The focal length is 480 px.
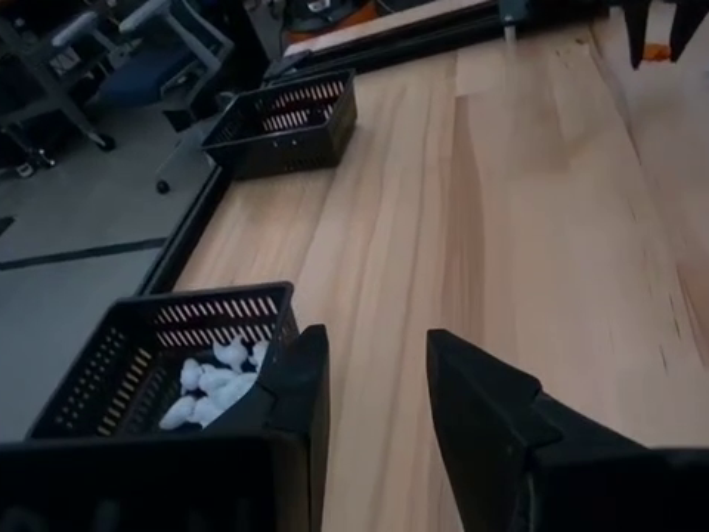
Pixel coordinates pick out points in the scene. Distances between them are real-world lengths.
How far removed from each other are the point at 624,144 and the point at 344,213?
226 millimetres

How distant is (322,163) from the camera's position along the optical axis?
1.570 ft

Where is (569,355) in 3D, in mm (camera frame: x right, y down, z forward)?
(117, 49, 258)

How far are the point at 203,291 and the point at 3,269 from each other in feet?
9.132

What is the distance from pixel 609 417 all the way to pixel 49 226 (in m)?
3.081

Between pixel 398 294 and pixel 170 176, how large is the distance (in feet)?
8.337

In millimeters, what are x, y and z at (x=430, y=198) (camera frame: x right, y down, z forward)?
(63, -55, 394)

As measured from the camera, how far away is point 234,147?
1.580 feet

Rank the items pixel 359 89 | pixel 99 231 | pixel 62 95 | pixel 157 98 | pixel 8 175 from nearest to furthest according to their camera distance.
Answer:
pixel 359 89 < pixel 157 98 < pixel 99 231 < pixel 62 95 < pixel 8 175

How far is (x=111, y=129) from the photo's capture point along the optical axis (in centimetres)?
347.4

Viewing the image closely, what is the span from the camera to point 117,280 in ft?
6.733

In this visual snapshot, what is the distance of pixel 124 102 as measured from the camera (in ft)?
6.993

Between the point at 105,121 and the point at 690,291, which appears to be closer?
the point at 690,291

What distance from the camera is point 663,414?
0.727ft

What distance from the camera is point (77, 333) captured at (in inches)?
74.03

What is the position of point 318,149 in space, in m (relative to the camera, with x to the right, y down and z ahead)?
(-0.035, -0.112, 0.464)

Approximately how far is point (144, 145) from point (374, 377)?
3183 millimetres

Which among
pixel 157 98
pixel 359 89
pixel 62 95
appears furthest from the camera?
pixel 62 95

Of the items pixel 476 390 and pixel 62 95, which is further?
pixel 62 95

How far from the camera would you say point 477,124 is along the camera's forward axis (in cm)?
44.5

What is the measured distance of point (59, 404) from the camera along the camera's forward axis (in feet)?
0.991

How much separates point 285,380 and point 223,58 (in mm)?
2376

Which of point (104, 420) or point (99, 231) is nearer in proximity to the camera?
point (104, 420)
